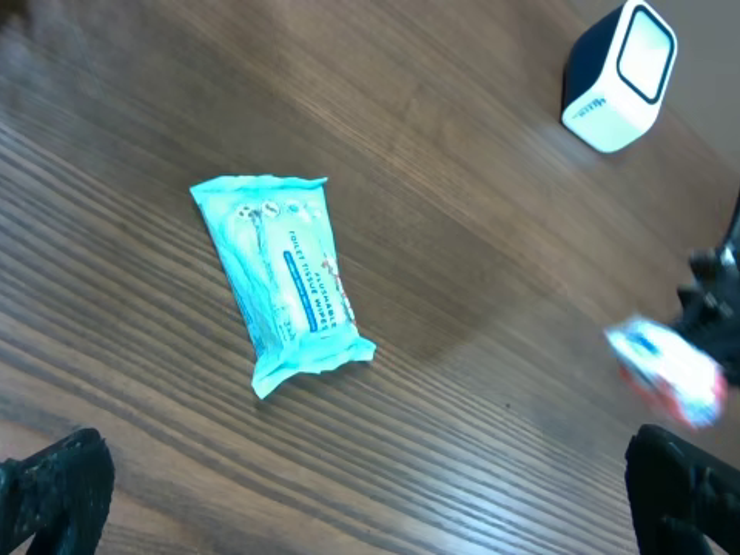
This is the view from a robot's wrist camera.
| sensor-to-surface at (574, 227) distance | 48.9 centimeters. |
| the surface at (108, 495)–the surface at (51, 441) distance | 17.1 centimeters. |
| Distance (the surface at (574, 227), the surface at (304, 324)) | 33.1 centimeters. |
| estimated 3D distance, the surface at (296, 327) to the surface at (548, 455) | 24.7 centimeters. |
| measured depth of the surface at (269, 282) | 27.1 centimeters. |
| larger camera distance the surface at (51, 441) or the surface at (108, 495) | The surface at (51, 441). |
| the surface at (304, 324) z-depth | 26.8 centimeters. |
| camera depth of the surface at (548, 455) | 39.2 centimeters. |
